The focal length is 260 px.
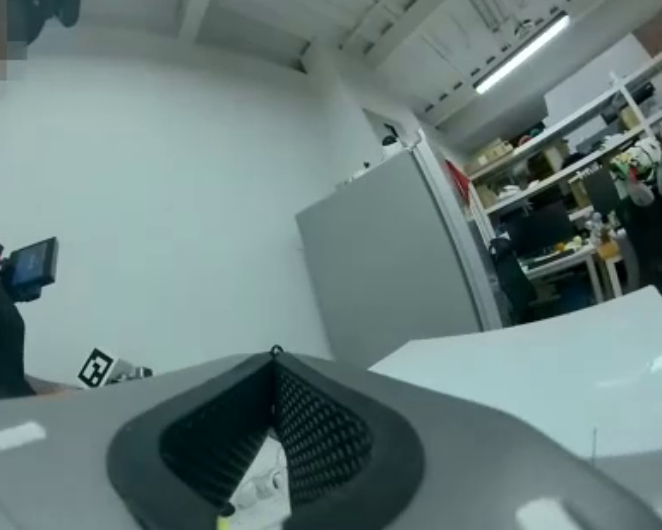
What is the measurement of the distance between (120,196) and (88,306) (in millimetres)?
378

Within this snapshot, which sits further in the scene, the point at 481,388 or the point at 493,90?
the point at 493,90

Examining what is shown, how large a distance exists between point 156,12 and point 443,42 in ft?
7.53

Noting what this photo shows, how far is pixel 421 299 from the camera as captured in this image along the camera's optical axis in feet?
2.37

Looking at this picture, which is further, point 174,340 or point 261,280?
point 261,280

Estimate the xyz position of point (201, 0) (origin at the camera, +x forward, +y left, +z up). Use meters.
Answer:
(0.783, 0.584, 1.296)

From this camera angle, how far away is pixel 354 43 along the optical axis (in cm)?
160.6

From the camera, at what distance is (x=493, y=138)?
319.0cm

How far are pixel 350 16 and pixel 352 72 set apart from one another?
1.385 ft

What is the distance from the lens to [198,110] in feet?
3.08

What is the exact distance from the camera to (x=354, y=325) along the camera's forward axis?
2.814 feet

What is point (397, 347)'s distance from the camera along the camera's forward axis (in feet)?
2.54

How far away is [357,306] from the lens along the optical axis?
0.84m

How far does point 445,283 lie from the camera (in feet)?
2.23

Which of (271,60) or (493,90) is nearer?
(271,60)

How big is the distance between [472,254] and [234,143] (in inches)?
39.86

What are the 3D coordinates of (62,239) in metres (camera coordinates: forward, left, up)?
(0.527, 0.792, 0.051)

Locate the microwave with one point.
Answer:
(558,373)
